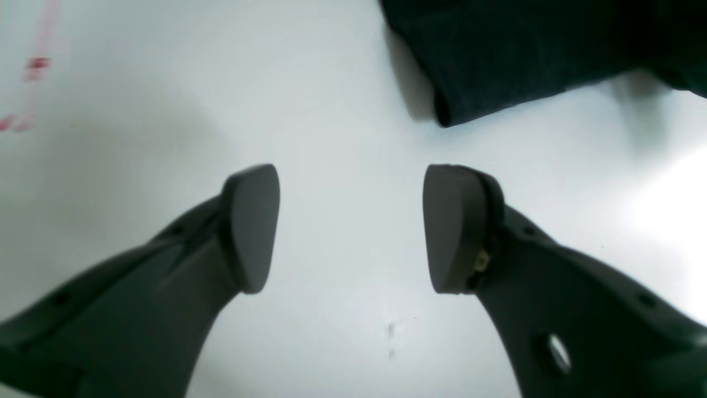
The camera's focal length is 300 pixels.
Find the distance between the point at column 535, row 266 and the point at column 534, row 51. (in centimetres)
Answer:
roughly 32.6cm
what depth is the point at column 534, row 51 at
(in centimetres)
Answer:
The camera is 30.8cm from the point at column 534, row 51.
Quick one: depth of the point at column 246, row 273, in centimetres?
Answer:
Depth: 8.7cm.
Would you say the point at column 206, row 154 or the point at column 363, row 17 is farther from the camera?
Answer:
That would be the point at column 363, row 17.
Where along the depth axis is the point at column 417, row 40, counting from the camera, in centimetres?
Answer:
I'd say 26.4cm.
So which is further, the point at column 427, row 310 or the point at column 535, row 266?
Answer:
Looks like the point at column 427, row 310.
